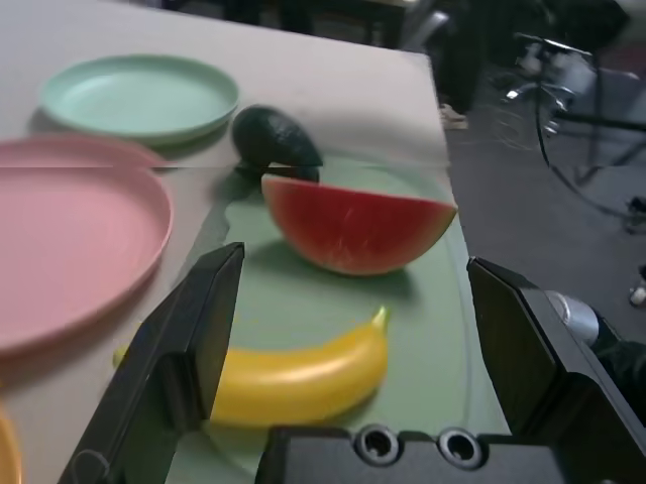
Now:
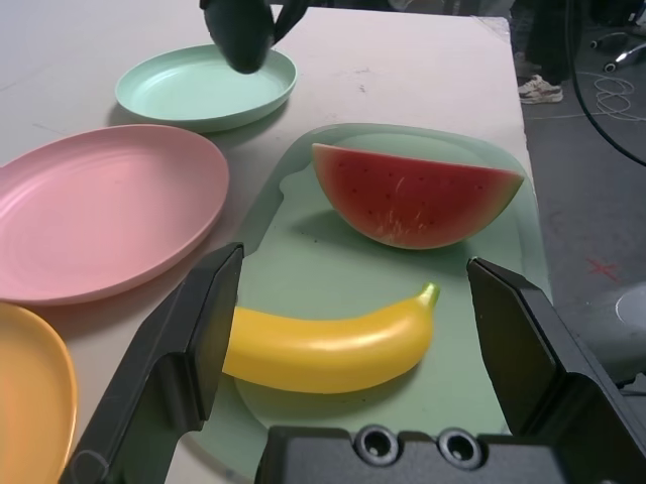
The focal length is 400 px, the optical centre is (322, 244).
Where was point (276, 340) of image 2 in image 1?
[243, 373]
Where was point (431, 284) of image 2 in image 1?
[382, 308]
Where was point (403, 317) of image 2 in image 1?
[362, 340]
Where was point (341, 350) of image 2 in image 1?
[308, 379]
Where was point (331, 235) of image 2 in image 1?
[281, 261]
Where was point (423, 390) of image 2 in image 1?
[379, 410]
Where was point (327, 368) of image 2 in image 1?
[296, 398]
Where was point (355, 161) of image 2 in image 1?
[310, 193]
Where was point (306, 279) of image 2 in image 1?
[259, 306]
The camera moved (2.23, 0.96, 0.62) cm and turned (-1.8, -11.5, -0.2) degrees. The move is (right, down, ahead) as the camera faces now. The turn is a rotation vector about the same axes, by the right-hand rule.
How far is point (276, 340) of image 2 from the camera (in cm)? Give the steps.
Same point in image 1: (243, 373)
Lens distortion: small
With the camera's turn undone = (243, 373) rotated by (1.8, 11.5, 0.2) degrees = (324, 357)
Disparity in x = 324 - 276 = 48 px
Pixels from centre = 324 - 322 = 2 px
Depth = (focal length * move right - pixels from centre * move ahead) / disparity = (400 * 2.23 - 2 * 0.62) / 48 = (892 - 1.24) / 48 = 890.76 / 48 = 18.6 cm
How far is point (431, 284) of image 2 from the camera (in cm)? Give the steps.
Same point in image 1: (382, 308)
Lens distortion: small
With the camera's turn undone = (382, 308) rotated by (1.8, 11.5, 0.2) degrees = (467, 298)
Disparity in x = 467 - 431 = 36 px
Pixels from centre = 467 - 322 = 145 px
Depth = (focal length * move right - pixels from centre * move ahead) / disparity = (400 * 2.23 - 145 * 0.62) / 36 = (892 - 89.9) / 36 = 802.1 / 36 = 22.3 cm
